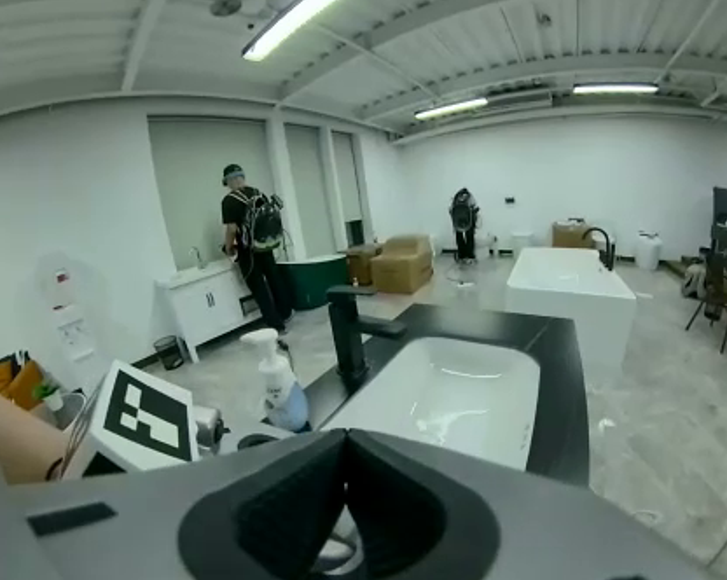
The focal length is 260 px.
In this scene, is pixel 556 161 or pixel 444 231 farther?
pixel 444 231

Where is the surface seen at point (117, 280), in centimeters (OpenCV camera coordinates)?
(-244.1, -12.4, 203.7)

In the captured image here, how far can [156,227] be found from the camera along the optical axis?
2.301 metres

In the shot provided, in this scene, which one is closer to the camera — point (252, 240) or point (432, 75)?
point (252, 240)

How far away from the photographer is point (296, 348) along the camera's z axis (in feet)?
8.001

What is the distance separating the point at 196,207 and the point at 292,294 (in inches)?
63.16

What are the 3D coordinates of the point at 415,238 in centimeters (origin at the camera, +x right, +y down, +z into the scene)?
(73.2, -73.1, 370.1)

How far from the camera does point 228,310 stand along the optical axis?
2.594 meters

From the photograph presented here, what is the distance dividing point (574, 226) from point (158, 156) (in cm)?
602.7

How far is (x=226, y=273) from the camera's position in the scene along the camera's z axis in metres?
2.537

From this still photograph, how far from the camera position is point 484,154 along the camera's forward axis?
4.688 m

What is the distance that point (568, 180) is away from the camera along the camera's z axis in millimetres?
4000

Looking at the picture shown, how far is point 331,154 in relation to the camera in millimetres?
4151

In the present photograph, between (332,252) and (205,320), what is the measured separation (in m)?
2.662

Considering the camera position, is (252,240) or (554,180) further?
(554,180)

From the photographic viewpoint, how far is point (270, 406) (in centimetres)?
36.8

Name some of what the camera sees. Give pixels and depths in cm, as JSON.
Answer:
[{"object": "low white cabinet", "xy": [205, 310], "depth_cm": 238.3}]

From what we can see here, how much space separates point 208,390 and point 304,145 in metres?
3.783
